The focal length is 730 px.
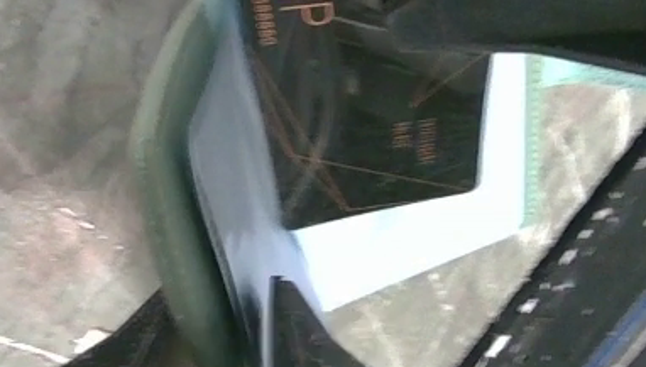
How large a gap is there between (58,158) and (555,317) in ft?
0.657

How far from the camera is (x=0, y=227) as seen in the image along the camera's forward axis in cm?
15.9

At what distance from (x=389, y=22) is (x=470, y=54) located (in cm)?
2.5

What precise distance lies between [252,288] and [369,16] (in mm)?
60

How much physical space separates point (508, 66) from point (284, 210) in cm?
6.3

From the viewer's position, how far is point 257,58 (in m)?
0.155

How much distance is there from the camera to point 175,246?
0.377ft

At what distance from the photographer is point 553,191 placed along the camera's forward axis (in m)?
0.251

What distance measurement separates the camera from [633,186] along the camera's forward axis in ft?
0.894

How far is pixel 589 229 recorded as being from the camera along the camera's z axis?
27.1cm

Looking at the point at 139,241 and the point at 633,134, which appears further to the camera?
the point at 633,134

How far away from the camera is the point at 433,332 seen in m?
0.253

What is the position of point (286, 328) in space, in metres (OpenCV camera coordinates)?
(-0.006, 0.022, 0.111)

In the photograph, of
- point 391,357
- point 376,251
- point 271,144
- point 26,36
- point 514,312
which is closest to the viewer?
point 26,36

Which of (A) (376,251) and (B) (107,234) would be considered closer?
(B) (107,234)

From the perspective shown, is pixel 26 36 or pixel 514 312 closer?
pixel 26 36

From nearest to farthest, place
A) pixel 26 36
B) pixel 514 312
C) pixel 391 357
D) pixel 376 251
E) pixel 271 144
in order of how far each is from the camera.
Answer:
1. pixel 26 36
2. pixel 271 144
3. pixel 376 251
4. pixel 391 357
5. pixel 514 312

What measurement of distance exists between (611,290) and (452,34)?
0.184 metres

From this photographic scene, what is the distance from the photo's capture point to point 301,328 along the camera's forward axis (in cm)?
11.1

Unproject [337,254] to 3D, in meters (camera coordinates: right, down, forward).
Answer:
(0.003, 0.019, 0.198)

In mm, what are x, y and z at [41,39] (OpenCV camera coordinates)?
(-58, -30, 148)

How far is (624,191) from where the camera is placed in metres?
0.271
